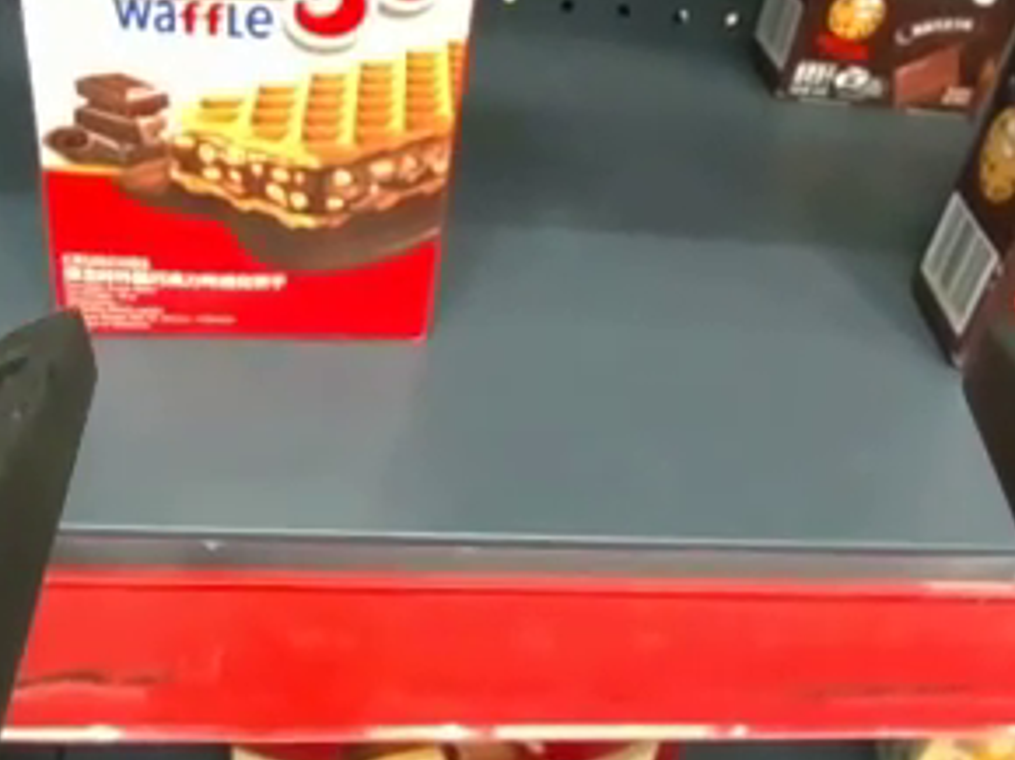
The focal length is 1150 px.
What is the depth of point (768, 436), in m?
0.30
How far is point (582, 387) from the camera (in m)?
0.31
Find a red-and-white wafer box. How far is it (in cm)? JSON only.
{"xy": [246, 40], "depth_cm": 25.2}
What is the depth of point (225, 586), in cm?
24.9
